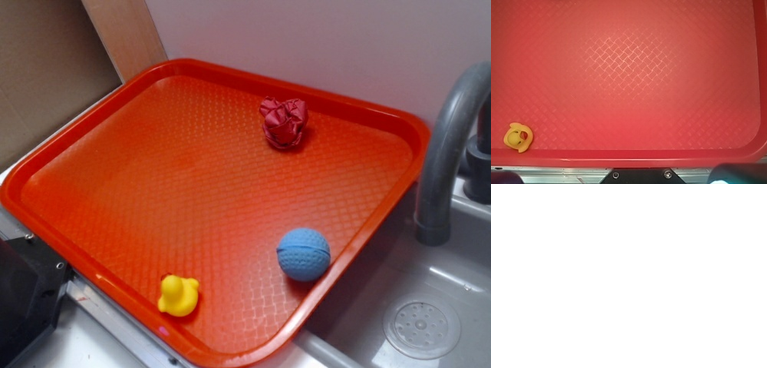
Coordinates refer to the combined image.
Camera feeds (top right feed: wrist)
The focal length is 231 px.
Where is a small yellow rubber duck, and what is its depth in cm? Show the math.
Pixel: (518, 137)
Endpoints: (507, 131), (530, 143)
Size in the image = sqrt((530 - 507)**2 + (143 - 131)**2) = 26 px
Real size ~ 3.0 cm
Depth = focal length * real size / size in the image = 231 * 3.0 / 26 = 26.7 cm
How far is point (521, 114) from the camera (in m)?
0.282
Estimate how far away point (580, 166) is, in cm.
26.2
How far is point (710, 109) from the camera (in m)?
0.276
